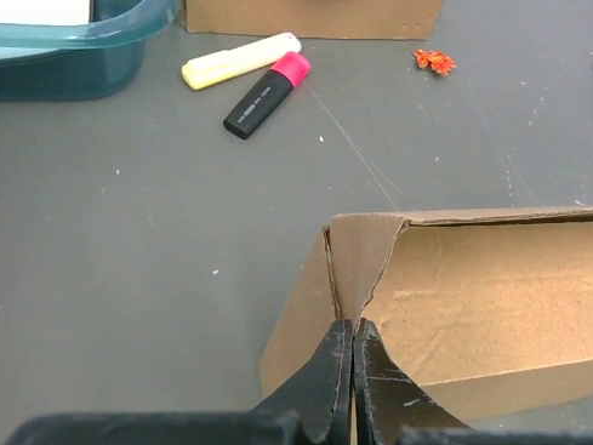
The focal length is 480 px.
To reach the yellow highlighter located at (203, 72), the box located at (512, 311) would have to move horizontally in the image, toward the left.
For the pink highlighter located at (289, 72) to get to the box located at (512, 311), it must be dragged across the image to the right.
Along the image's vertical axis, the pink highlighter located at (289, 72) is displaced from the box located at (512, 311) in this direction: up.
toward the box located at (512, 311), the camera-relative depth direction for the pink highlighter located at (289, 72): closer
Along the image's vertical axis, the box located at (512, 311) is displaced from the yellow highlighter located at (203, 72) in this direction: down.
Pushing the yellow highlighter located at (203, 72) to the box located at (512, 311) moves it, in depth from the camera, closer
